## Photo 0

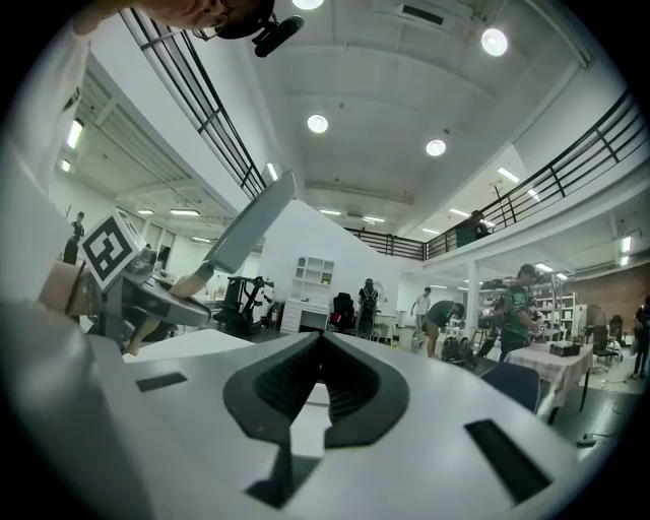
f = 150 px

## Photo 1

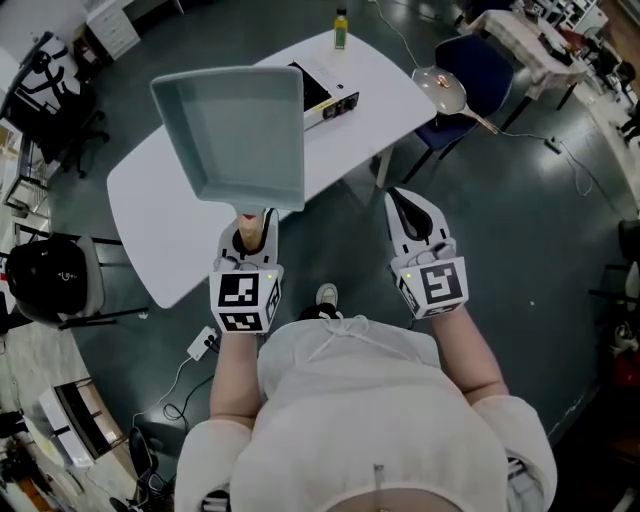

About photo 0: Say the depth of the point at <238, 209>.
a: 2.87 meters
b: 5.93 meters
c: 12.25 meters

a

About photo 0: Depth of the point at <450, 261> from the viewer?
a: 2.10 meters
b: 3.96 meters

b

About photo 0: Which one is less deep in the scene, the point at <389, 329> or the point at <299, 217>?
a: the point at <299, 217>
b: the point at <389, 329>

b

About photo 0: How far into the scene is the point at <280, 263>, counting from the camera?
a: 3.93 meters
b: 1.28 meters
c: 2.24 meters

a

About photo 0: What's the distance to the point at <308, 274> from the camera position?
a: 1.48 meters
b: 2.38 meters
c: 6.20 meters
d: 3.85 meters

d

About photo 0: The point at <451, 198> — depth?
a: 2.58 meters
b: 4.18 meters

b

